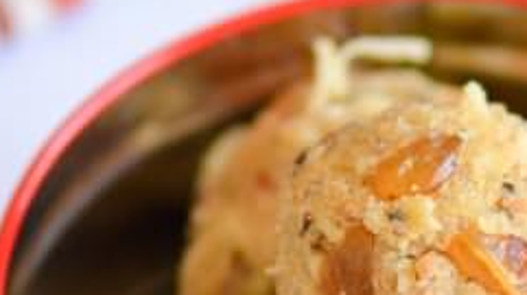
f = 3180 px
the shredded coconut at 357,51 estimated length = 16 millimetres
range to the shredded coconut at 357,51 = 455 millimetres
measured depth of the raisin at 501,267 = 385 millimetres
